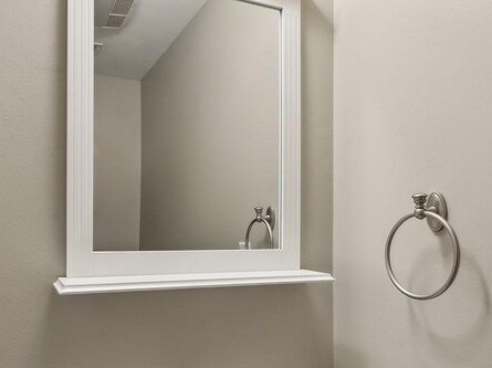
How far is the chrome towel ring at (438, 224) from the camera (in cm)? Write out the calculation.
Opposite edges: (423, 193), (423, 301)
Actual size: about 20.7 cm
Size in pixels = 301 - 193 = 108 px
Focal length: about 490 px
Distance from the camera = focal length * actual size / size in pixels = 490 * 20.7 / 108 = 93.9 cm
